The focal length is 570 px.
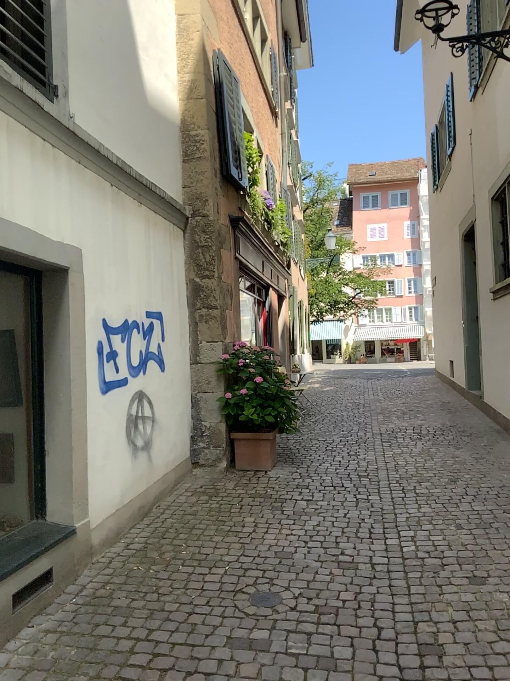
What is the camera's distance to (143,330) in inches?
185

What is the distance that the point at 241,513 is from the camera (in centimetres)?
456

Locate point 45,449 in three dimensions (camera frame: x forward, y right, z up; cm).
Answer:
(357, -133, -70)

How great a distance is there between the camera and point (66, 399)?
3.53 metres

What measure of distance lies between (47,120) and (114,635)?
2.85 m

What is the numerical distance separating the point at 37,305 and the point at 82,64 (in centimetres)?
169

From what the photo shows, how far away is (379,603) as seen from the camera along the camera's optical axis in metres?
3.08

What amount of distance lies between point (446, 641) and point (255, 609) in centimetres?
98

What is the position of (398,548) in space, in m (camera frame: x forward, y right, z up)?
(3.80, 0.96, -1.40)

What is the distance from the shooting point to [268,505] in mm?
4750

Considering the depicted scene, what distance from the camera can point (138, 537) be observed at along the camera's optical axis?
4.07 m

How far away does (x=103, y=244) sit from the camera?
403 cm

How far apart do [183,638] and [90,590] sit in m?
0.79

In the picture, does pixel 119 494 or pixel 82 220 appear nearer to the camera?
pixel 82 220

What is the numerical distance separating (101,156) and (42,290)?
3.67 feet

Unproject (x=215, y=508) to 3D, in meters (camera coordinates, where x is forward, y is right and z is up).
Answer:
(4.70, -0.34, -1.41)

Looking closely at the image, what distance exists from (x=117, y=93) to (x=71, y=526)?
326 cm

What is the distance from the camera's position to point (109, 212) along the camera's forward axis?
13.6 feet

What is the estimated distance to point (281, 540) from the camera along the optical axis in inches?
157
